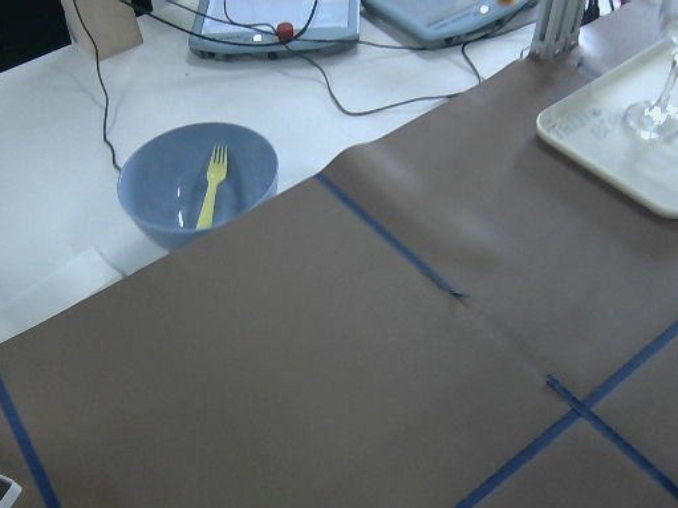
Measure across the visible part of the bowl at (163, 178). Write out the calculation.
Actual span: about 19.5 cm
Edges: (128, 211), (267, 142)
Span in pixels = sqrt((267 - 128)^2 + (211 - 142)^2) = 155 px
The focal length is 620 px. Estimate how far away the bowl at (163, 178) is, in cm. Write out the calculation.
Distance = focal length * actual span / span in pixels = 620 * 19.5 / 155 = 78.0 cm
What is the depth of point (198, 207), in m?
0.799
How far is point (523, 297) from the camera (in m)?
0.591
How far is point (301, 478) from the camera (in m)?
0.503
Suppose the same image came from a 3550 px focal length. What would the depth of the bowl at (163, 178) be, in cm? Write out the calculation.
Distance = focal length * actual span / span in pixels = 3550 * 19.5 / 155 = 446.6 cm
